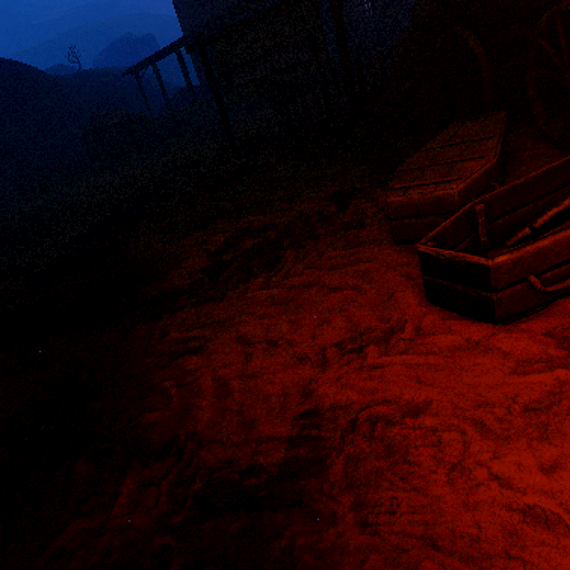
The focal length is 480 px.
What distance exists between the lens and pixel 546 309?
250cm

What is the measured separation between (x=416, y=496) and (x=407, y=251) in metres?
2.16

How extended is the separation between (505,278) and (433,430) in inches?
33.4

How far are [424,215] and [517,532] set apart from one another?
91.7 inches

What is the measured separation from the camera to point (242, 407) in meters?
2.42

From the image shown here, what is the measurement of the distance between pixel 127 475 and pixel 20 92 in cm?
3179

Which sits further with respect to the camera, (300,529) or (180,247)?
(180,247)

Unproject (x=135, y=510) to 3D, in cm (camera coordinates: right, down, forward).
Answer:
(-65, 97, 197)

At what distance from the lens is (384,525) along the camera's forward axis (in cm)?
161

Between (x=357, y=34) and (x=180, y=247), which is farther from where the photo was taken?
(x=357, y=34)

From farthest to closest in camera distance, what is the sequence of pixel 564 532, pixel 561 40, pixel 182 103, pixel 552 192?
pixel 182 103 → pixel 561 40 → pixel 552 192 → pixel 564 532

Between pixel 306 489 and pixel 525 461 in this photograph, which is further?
pixel 306 489

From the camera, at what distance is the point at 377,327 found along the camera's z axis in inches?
106

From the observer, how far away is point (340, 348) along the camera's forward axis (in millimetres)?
2636

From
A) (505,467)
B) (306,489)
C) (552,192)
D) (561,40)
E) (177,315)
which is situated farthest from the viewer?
(561,40)

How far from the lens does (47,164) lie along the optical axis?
24.9 m

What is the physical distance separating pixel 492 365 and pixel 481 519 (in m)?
0.81

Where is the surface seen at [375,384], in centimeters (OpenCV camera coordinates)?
(41, 48, 229)

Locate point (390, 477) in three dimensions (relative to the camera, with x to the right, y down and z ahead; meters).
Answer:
(0.38, 0.72, 1.79)

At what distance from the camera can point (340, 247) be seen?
13.2 feet

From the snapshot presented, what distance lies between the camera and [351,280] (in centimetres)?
333

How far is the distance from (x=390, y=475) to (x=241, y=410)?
855 millimetres

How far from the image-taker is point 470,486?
5.49ft
